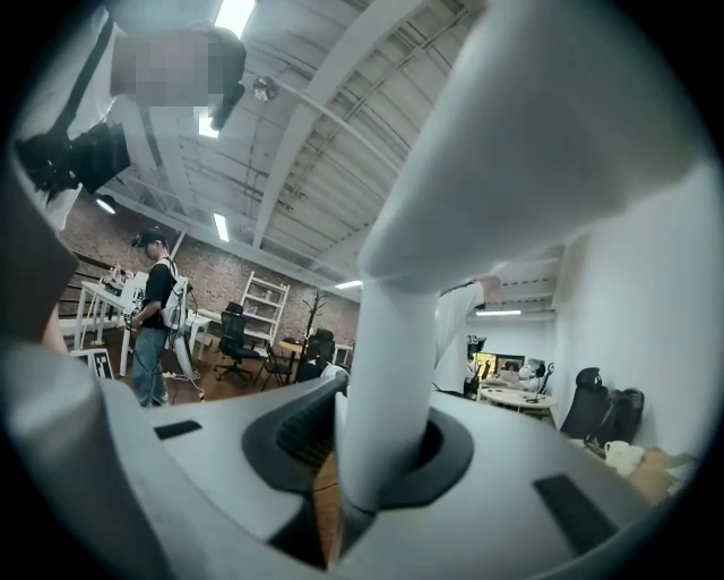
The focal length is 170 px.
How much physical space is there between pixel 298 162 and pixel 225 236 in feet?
7.394

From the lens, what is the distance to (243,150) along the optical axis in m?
1.617

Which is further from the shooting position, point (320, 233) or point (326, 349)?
point (320, 233)

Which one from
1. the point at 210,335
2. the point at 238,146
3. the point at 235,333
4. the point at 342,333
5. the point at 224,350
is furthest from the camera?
the point at 342,333

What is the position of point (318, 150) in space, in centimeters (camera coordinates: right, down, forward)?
(-48.9, -159.6, 164.2)

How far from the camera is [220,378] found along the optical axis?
1952 mm

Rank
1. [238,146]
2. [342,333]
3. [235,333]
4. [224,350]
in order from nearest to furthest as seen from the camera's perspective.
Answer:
[238,146]
[224,350]
[235,333]
[342,333]

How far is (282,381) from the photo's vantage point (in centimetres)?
268.1

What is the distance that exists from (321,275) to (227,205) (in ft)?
10.031

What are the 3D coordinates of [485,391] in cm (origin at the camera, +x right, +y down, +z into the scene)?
(160.1, 133.1, 168.5)

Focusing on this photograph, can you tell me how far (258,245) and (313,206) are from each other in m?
1.967

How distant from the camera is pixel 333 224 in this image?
10.113 ft

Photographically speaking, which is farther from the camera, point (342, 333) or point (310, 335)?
point (342, 333)

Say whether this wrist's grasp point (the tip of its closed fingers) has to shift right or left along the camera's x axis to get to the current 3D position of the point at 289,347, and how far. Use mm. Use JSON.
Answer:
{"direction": "left", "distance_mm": 1172}

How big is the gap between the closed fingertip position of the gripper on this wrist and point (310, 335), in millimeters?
2602

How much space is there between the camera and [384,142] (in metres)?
1.468

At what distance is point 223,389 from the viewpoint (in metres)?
1.755

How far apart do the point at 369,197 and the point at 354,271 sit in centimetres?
262.7

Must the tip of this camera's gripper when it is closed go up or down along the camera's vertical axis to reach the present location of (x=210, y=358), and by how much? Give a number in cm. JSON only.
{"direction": "down", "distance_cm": 133.8}

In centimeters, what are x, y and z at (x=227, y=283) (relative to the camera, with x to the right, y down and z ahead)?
(-341.0, -8.7, 374.4)

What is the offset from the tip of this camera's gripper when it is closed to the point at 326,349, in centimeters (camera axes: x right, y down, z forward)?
(-55.1, 96.7, 255.9)

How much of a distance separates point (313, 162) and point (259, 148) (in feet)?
2.453

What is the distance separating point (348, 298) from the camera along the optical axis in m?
5.383

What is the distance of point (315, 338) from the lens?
2560mm

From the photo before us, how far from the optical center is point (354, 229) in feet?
10.137

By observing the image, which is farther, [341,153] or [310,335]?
[310,335]

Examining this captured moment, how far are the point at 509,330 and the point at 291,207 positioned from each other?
5.882 m
